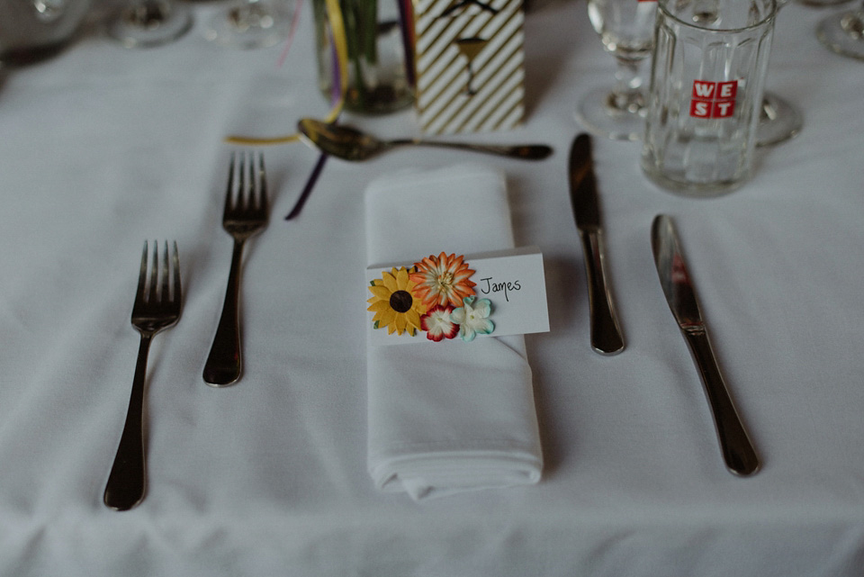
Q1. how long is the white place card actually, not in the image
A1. It's about 0.108 meters long.

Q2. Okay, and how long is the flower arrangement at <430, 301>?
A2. That's around 0.072 meters.

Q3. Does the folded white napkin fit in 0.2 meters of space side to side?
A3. yes

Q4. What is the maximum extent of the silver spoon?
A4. It measures roughly 0.192 meters.

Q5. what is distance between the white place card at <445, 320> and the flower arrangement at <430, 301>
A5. It's about 0.015 meters.

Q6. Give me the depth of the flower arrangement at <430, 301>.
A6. Around 0.695 meters.

